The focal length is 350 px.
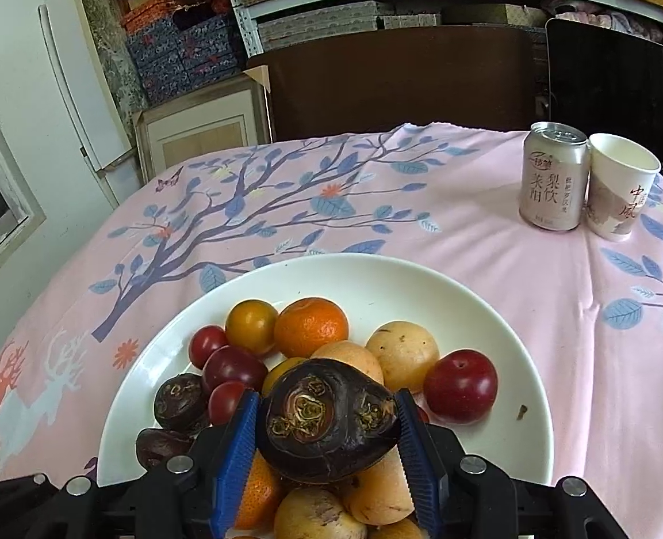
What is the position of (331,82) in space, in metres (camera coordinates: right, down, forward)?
(0.001, -0.591, 1.008)

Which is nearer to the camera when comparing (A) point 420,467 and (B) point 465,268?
(A) point 420,467

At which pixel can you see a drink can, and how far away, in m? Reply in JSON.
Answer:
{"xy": [553, 178], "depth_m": 0.253}

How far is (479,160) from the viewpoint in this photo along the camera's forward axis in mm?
395

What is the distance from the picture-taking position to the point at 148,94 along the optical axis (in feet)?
4.26

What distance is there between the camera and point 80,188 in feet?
3.69

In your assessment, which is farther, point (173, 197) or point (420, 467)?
point (173, 197)

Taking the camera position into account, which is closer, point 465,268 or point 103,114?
point 465,268

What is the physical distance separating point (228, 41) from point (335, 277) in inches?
49.35

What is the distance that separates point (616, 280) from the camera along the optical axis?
0.22 m

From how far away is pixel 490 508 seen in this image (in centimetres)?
5.8

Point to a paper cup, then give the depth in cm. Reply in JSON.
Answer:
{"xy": [619, 186], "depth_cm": 22.0}

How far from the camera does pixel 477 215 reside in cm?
32.0

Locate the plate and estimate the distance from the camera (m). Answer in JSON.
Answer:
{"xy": [518, 441], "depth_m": 0.142}

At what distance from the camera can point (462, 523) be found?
59mm

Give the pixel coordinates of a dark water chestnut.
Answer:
(324, 425)

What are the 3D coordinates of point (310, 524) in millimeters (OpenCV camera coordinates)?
(-8, 100, 114)

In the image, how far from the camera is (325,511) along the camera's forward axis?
11.7 cm

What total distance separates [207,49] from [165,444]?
4.603ft

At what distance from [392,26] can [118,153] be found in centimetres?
117.4

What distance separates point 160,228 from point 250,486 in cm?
40.1
